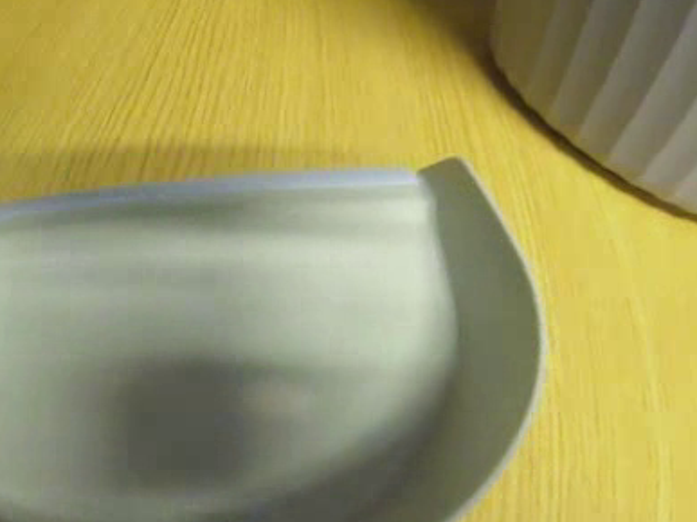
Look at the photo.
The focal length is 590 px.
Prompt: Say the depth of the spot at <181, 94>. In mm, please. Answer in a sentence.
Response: The distance between the lens and the spot at <181, 94> is 247 mm.

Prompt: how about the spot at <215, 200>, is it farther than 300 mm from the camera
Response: nope

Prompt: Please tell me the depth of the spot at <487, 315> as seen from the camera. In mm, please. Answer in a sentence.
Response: In camera coordinates, the spot at <487, 315> has a depth of 167 mm.

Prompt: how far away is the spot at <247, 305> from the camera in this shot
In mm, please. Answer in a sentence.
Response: The image puts the spot at <247, 305> at a depth of 173 mm.

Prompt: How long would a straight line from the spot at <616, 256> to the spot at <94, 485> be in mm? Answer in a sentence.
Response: From the spot at <616, 256> to the spot at <94, 485> it is 215 mm.

